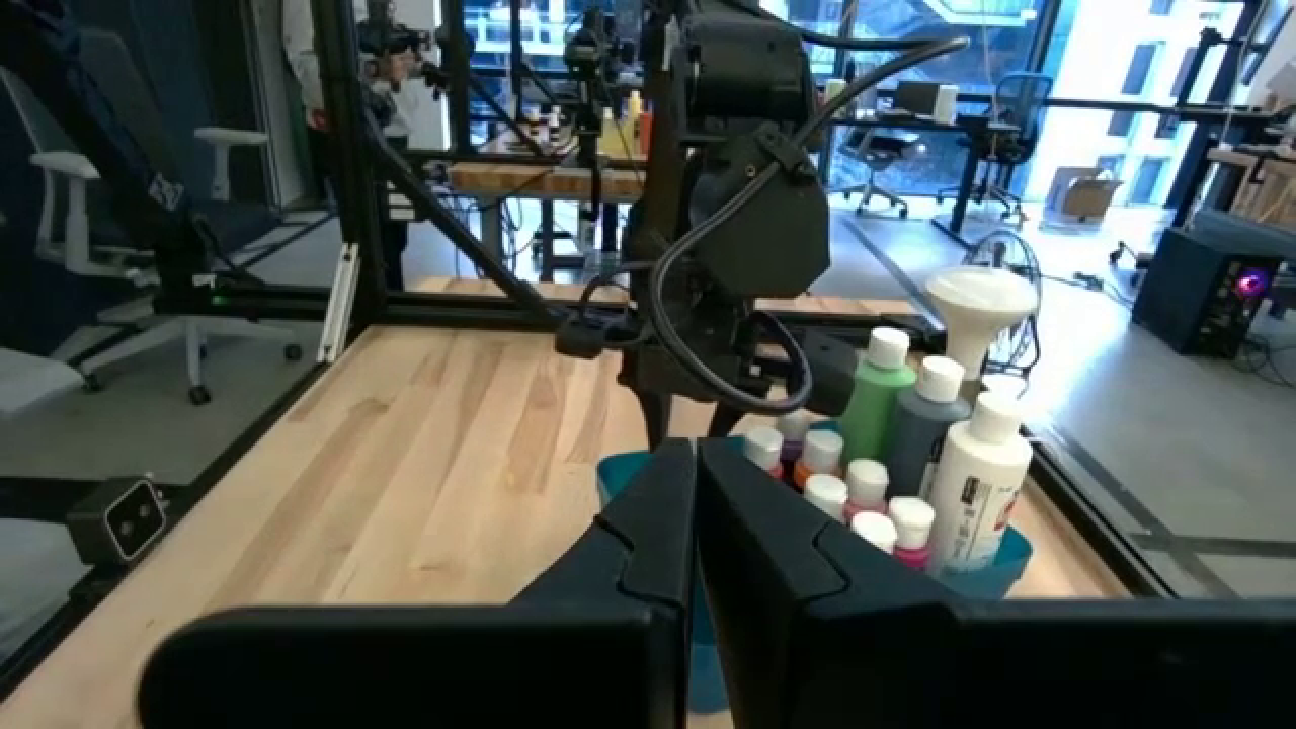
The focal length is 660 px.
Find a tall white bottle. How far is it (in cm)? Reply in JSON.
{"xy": [983, 464], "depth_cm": 39.3}
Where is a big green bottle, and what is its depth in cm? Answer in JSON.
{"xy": [883, 375], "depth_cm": 47.9}
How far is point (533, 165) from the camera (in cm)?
176.1
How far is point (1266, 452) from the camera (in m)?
2.113
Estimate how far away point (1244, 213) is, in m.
2.832
